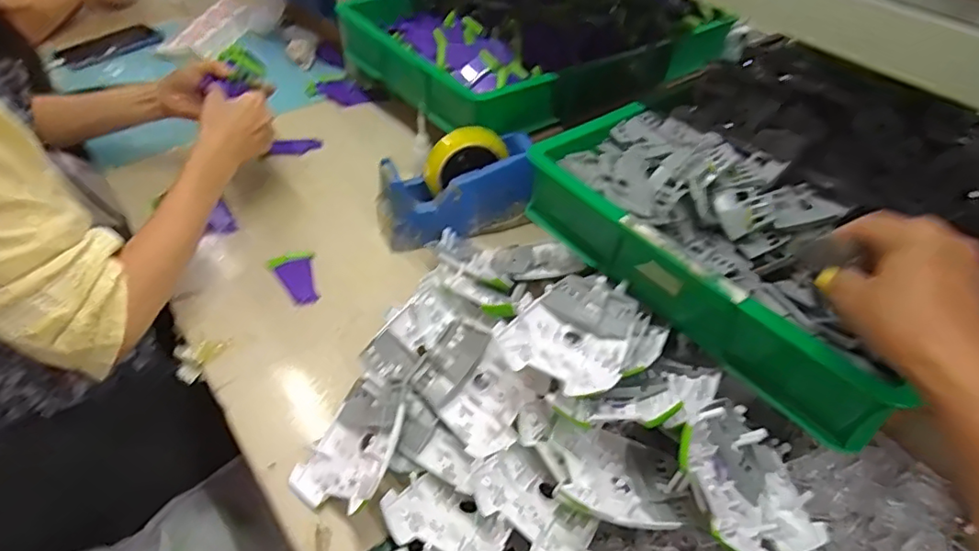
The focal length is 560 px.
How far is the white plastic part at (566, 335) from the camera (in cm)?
46.3
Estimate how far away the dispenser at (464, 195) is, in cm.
66.9
